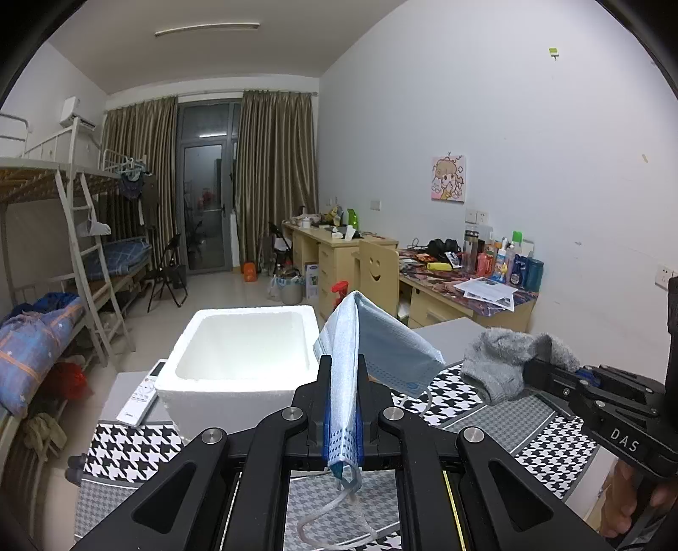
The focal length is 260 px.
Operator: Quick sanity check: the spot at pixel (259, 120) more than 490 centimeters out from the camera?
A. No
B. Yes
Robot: A
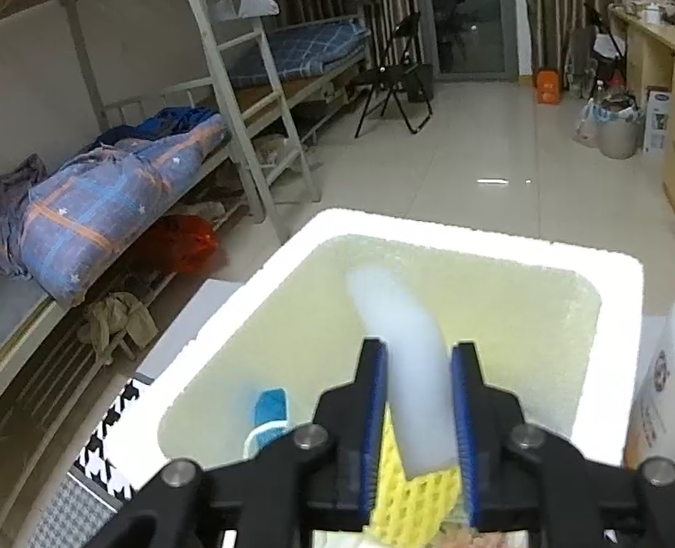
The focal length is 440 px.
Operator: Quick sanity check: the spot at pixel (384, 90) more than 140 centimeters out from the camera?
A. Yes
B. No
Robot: A
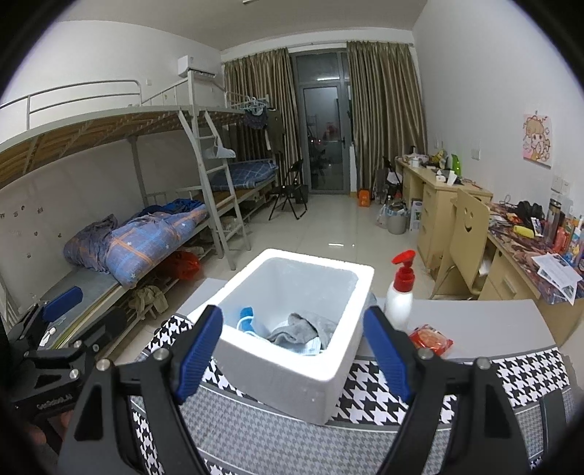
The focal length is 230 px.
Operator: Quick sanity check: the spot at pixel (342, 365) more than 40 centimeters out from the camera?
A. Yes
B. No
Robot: B
